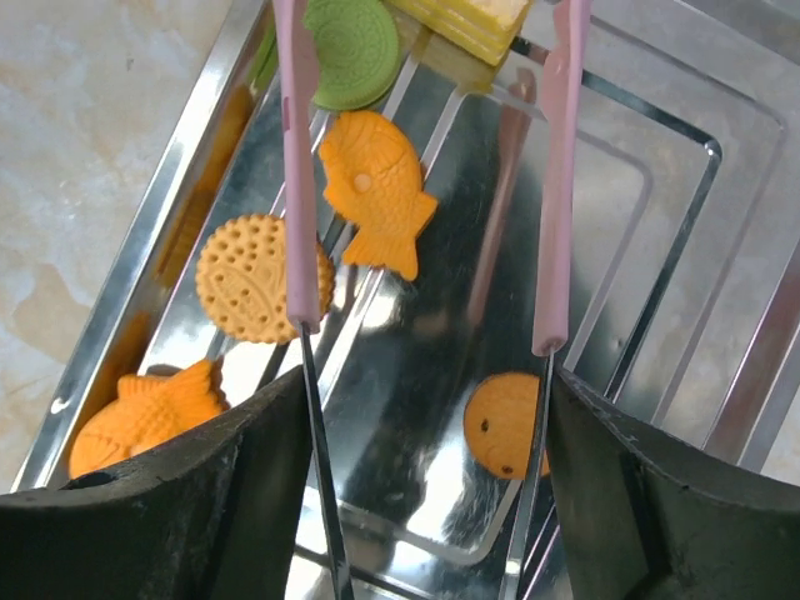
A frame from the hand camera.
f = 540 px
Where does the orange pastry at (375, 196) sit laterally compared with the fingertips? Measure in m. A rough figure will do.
0.02 m to the left

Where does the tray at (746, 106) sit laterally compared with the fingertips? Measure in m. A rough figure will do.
0.13 m to the right

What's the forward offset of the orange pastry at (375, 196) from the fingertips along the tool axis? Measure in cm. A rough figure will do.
8 cm

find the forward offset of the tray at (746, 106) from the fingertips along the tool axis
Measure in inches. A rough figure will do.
5 in

